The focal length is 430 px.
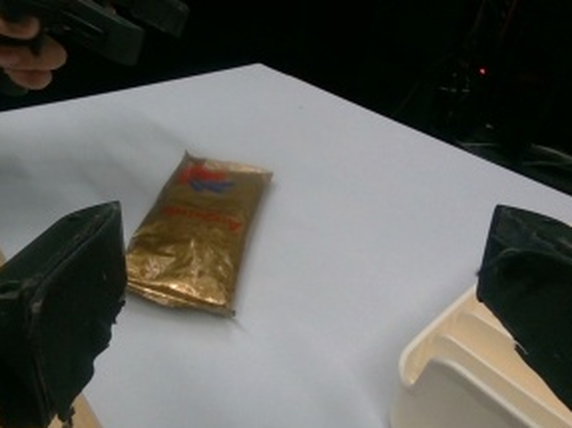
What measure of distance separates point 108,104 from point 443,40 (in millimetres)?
1338

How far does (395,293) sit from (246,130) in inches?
11.70

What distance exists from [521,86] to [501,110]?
13.1 centimetres

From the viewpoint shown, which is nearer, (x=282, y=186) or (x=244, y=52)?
(x=282, y=186)

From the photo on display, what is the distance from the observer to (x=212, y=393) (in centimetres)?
25.2

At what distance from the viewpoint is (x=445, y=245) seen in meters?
0.39

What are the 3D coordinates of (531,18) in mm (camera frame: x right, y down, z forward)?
(1030, -825, 1869)

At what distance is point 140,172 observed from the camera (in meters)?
0.44

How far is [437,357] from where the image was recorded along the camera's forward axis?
18.6 cm

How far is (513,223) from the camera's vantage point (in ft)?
0.29

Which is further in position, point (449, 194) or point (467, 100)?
point (467, 100)

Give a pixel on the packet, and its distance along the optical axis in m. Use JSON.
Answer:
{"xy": [200, 231], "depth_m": 0.328}

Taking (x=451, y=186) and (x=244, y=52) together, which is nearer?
(x=451, y=186)

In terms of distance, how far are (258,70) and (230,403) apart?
60.0 cm

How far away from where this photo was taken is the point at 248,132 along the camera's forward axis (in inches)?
21.14

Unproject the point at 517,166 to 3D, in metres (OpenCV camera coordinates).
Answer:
(0.984, -0.206, 1.906)

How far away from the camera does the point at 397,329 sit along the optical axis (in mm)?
307

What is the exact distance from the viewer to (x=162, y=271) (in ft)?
0.97
